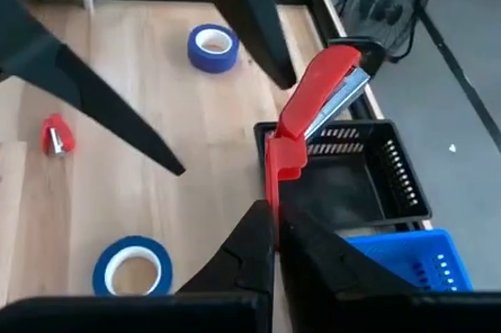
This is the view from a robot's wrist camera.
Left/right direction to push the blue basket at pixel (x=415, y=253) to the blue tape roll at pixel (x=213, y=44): left.
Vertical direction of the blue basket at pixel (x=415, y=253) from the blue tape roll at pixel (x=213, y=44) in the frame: down
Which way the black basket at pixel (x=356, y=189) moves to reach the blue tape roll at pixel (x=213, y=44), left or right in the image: left.
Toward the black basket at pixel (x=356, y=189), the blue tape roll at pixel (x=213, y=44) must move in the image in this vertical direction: down.
